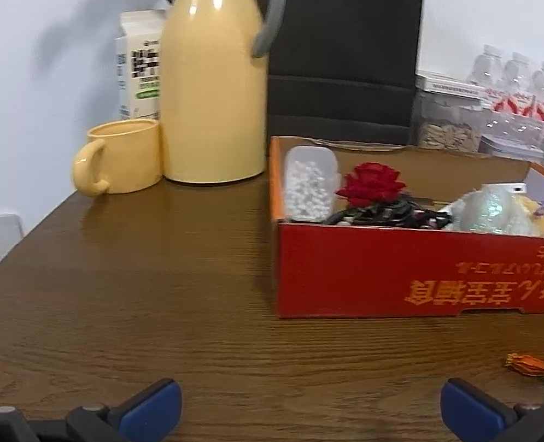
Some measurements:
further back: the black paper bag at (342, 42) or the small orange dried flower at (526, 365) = the black paper bag
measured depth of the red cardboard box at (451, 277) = 0.251 m
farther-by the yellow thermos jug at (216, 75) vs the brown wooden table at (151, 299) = 0.167 m
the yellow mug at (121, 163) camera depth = 0.473 m
